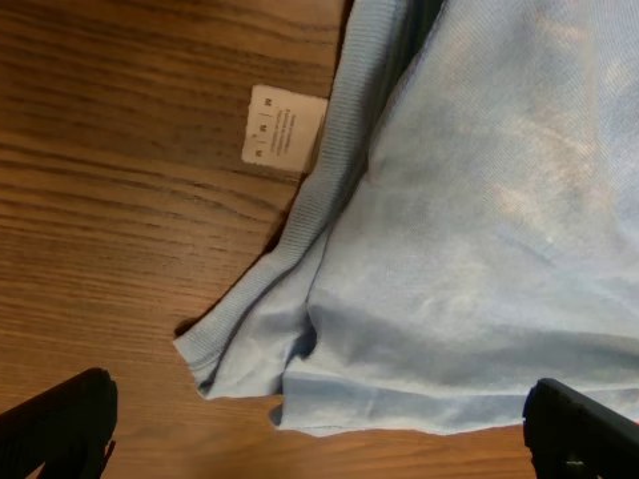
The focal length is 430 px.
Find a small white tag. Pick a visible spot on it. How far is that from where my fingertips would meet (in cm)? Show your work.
Where the fingertips would meet: pixel (319, 393), depth: about 9.5 cm
Small white tag: pixel (285, 112), depth: about 14.0 cm
Forward = object depth - fingertip depth = 14.0 - 9.5 = 4.5 cm
Right of the fingertips: about -1.1 cm
Down from the fingertips: about -7.5 cm
Total distance = sqrt(forward^2 + right^2 + down^2) = sqrt(4.5^2 + (-1.1)^2 + (-7.5)^2) = 8.8 cm
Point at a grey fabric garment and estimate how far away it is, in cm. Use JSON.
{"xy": [530, 257], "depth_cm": 18.3}
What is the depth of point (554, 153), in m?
0.155
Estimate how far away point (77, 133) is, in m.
0.138
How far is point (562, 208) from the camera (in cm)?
17.0
